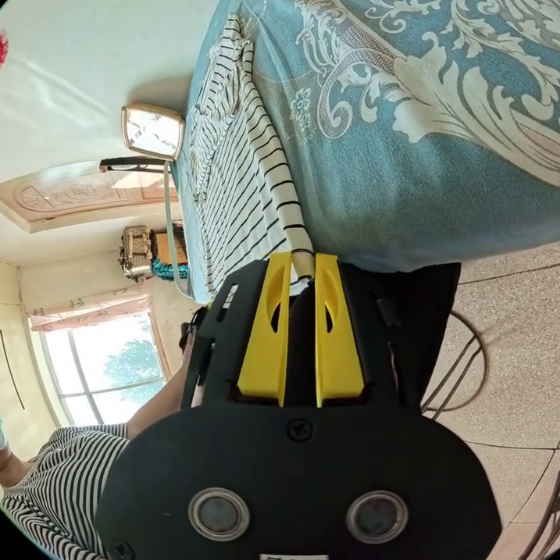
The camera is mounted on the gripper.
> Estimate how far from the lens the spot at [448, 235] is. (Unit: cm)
Approximately 13.9 cm.
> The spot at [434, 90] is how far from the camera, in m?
Somewhere near 0.095 m.
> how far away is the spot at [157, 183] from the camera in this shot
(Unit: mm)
Around 2306 mm.
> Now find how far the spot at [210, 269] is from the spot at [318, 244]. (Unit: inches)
Estimated: 27.3 in.
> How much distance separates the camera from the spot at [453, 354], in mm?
The spot at [453, 354] sits about 739 mm away.
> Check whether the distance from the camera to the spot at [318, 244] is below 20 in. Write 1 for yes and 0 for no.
1
